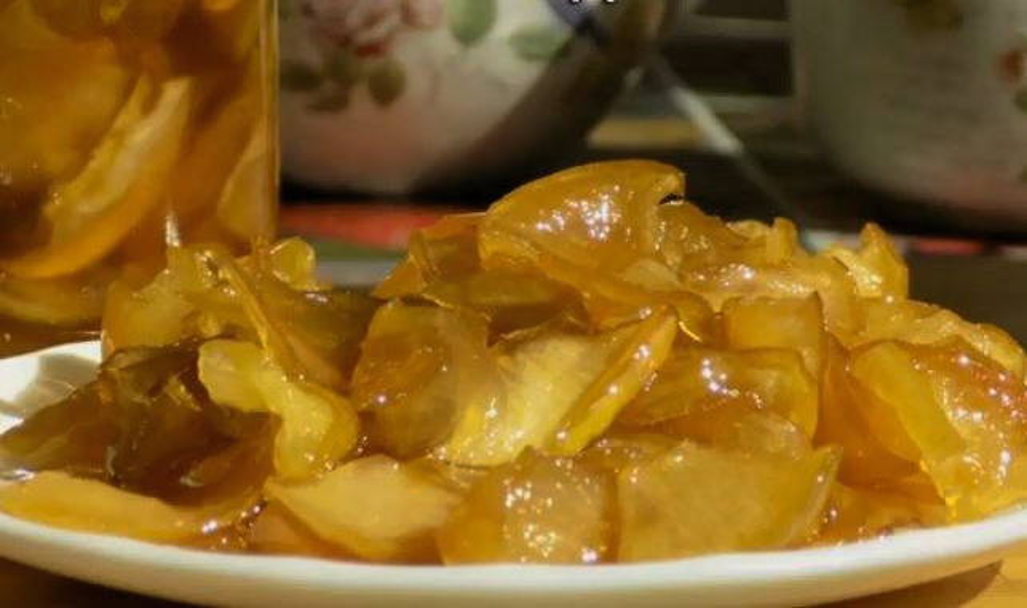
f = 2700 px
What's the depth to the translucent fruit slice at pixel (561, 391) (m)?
Approx. 0.424 m.
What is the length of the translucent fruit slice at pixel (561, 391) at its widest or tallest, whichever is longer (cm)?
Approx. 4.2 cm.
